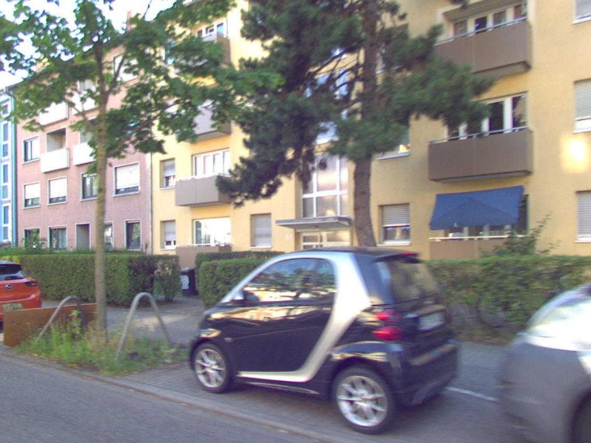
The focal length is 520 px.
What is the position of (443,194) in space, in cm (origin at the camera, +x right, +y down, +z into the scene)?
(415, -72, 1552)

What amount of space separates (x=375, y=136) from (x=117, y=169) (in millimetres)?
19265

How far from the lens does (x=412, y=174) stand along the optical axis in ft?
55.1

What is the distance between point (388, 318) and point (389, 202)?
13.0 meters

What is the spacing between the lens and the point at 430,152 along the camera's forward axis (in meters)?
16.4

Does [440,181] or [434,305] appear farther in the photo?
[440,181]

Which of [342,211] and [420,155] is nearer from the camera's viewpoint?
[420,155]

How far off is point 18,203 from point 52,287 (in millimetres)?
19314

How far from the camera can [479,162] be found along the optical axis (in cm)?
1489

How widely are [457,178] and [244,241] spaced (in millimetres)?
8475

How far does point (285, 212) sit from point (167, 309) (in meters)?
7.39

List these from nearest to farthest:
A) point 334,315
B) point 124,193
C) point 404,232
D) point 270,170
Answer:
point 334,315 → point 270,170 → point 404,232 → point 124,193

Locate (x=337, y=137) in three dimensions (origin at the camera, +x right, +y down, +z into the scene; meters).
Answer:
(0.78, -1.57, 10.22)

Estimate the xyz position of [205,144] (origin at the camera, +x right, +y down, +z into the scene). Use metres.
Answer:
(-3.84, -3.19, 21.89)

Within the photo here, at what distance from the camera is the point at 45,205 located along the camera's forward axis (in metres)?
29.3

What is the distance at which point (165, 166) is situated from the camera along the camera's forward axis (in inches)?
931

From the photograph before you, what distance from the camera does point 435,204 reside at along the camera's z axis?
53.8ft

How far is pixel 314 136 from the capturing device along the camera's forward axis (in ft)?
35.5

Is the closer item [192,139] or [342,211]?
[192,139]

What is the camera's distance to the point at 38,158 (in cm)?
2988

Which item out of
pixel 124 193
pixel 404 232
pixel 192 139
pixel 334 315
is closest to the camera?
pixel 334 315

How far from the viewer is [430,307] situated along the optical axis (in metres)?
4.67

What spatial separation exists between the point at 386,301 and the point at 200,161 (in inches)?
731
